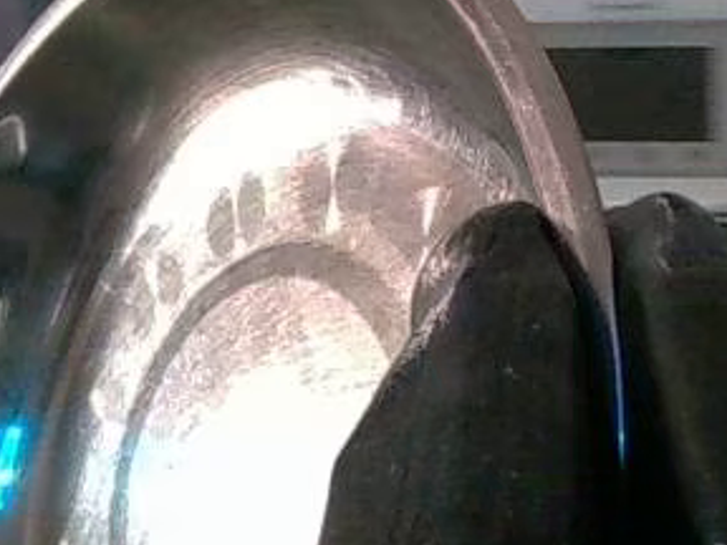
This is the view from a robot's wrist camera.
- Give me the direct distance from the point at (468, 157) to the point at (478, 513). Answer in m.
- 0.083m
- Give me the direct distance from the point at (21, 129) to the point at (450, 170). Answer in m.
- 0.089m
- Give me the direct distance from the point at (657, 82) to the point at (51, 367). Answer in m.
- 0.341m
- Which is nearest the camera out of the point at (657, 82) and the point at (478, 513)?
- the point at (478, 513)
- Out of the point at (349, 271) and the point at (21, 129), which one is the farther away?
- the point at (21, 129)
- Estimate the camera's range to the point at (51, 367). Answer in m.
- 0.208m
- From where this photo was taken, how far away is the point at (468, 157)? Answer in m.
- 0.139m
